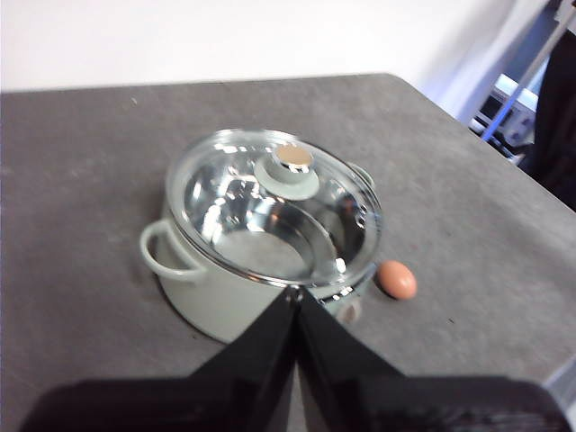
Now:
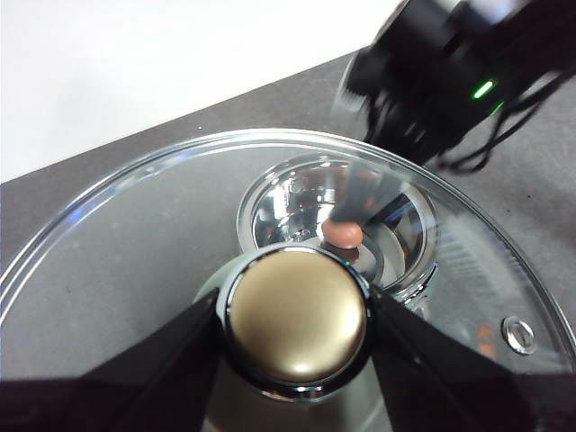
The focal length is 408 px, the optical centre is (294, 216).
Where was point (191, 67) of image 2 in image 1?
[140, 35]
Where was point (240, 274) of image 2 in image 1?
moved
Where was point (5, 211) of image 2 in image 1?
out of view
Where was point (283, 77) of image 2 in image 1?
[233, 79]
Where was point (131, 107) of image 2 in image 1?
[61, 57]
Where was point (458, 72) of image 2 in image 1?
moved
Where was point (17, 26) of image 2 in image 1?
out of view
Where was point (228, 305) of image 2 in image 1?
moved
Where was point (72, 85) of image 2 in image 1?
out of view
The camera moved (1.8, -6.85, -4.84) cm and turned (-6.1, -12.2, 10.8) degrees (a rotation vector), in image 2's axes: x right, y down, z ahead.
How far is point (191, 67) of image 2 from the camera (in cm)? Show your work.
In image 1: (140, 35)
Lens distortion: small
Without the rotation = (140, 35) rotated by (6.1, 12.2, -10.8) degrees = (194, 19)
Shift in y = 19 - 67 = -48 px
Pixels from centre = 19 - 216 = -197 px
Depth = (focal length * move down - pixels from centre * move ahead) / shift = (408 * (-6.85) - (-197) * (-4.84)) / (-48) = (-2794.8 - 953.48) / (-48) = -3748.28 / (-48) = 78.1 cm
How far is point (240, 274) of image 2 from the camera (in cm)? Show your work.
In image 1: it moved, so can't triangulate
Estimated depth ≈ 10.9 cm
